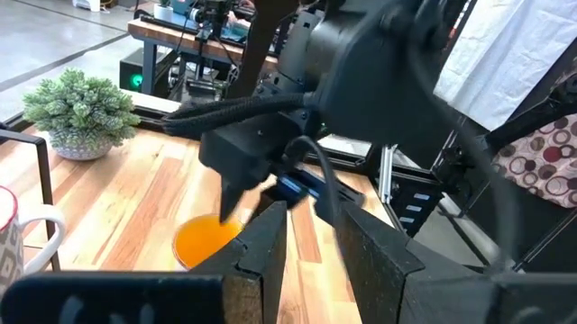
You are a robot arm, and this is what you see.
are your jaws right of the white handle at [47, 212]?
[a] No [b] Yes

[b]

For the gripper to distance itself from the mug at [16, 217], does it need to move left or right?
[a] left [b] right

[b]

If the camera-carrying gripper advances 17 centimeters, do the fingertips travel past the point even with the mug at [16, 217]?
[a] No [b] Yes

[b]

